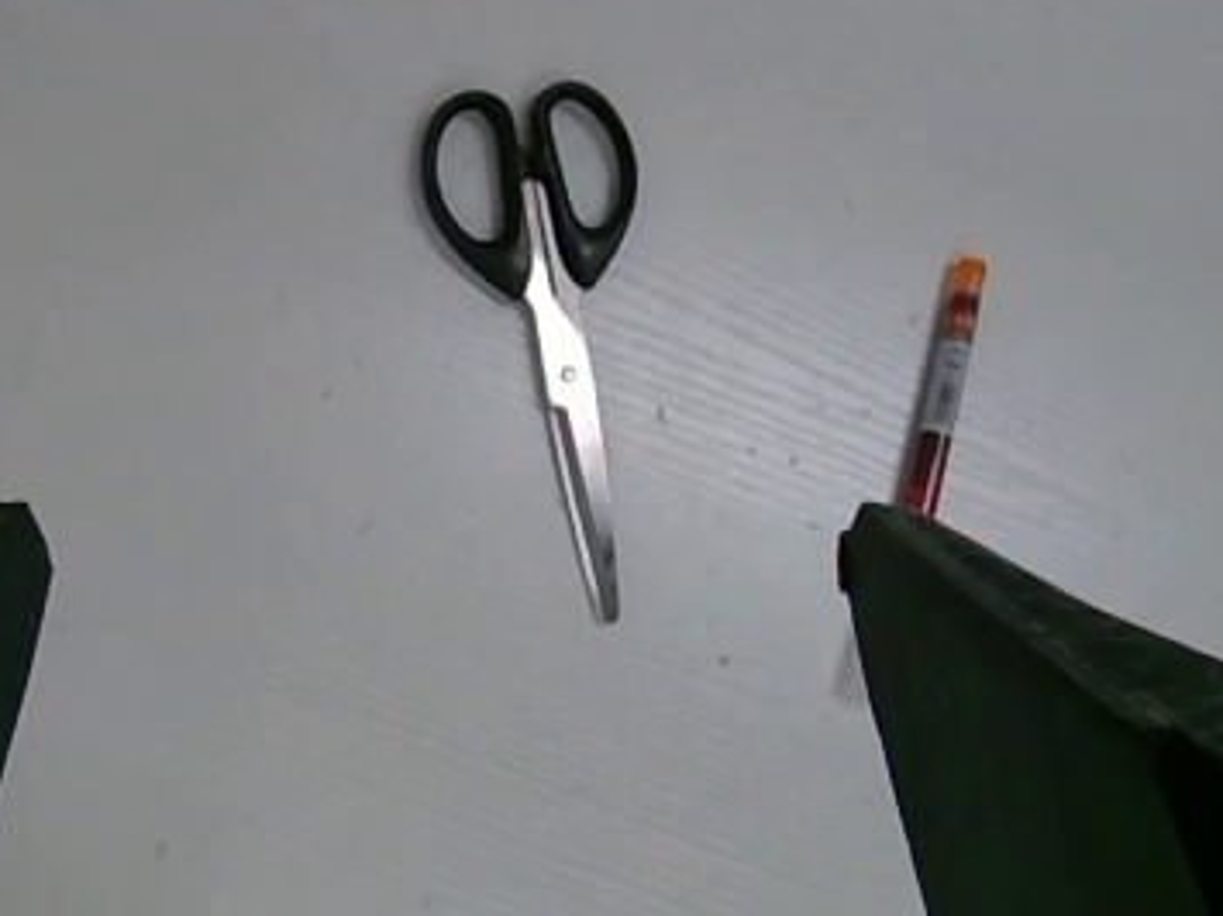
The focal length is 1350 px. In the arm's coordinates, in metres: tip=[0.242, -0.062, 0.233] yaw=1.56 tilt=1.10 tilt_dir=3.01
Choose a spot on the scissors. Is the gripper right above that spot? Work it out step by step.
Scissors: pixel (552, 277)
Going straight down, the gripper lands at: (294, 608)
Error right in the picture ≈ 0.072 m
Error up in the picture ≈ 0.095 m
Picture right, in the arm's axes = (cos(yaw), sin(yaw)) = (cos(1.56), sin(1.56)) = (0.011, 1.000)
Picture up, in the arm's axes = (-sin(yaw), cos(yaw)) = (-1.000, 0.011)
Move = error right * picture right + error up * picture up = 0.072 * (0.011, 1.000) + 0.095 * (-1.000, 0.011) = (-0.094, 0.073) m
New position = tip + move = (0.242, -0.062) + (-0.094, 0.073) = (0.148, 0.011) m
Distance to move = sqrt((-0.094)^2 + 0.073^2) = 0.119 m
Lined up (within 0.02 m)? 0.119 >= 0.02, so no
